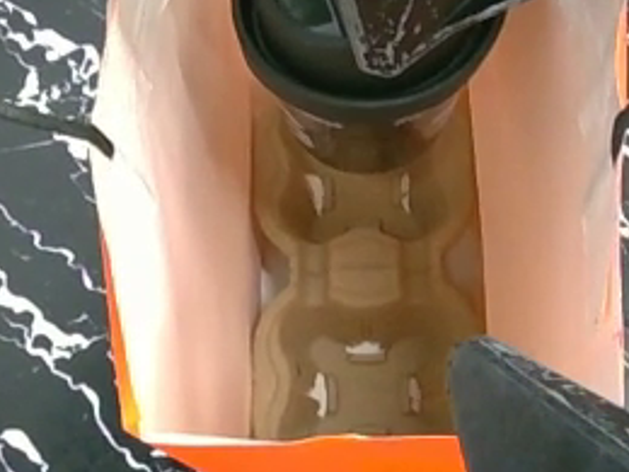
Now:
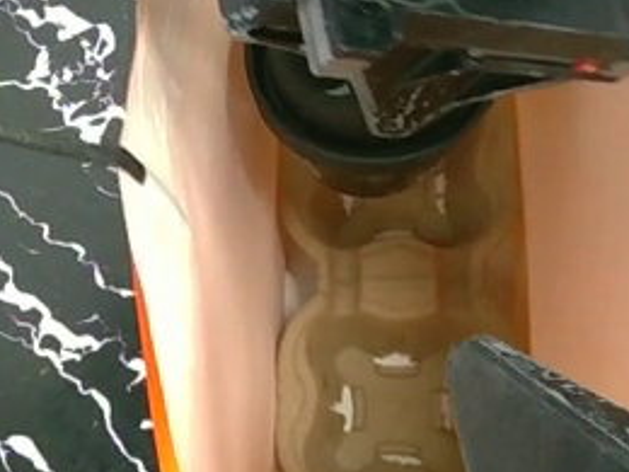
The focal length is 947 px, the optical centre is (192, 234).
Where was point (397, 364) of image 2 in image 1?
[367, 352]
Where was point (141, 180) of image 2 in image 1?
[110, 156]
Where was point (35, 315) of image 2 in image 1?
[27, 317]
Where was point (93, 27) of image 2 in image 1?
[78, 48]
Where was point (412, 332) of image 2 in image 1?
[379, 320]
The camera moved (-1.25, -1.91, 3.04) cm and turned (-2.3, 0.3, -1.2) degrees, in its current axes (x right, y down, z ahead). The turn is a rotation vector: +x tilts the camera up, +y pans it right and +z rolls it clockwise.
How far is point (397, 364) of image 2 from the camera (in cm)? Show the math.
Same point in image 1: (367, 352)
Lens distortion: small
Without the rotation = (367, 352) rotated by (2.3, -0.3, 1.2) degrees = (359, 317)
Disparity in y = 317 − 364 = -47 px
Pixels from centre = 317 − 234 = 83 px
Depth = (focal length × move down − pixels from centre × move ahead) ÷ disparity = (947 × (-1.91) − 83 × 3.04) ÷ (-47) = (-1808.77 − 252.32) ÷ (-47) = -2061.09 ÷ (-47) = 43.9 cm
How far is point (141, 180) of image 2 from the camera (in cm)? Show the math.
Same point in image 1: (110, 156)
Lens distortion: small
Without the rotation = (110, 156) rotated by (2.3, -0.3, 1.2) degrees = (107, 116)
Disparity in y = 116 − 180 = -64 px
Pixels from centre = 116 − 234 = -118 px
Depth = (focal length × move down − pixels from centre × move ahead) ÷ disparity = (947 × (-1.91) − (-118) × 3.04) ÷ (-64) = (-1808.77 − (-358.72)) ÷ (-64) = -1450.05 ÷ (-64) = 22.7 cm
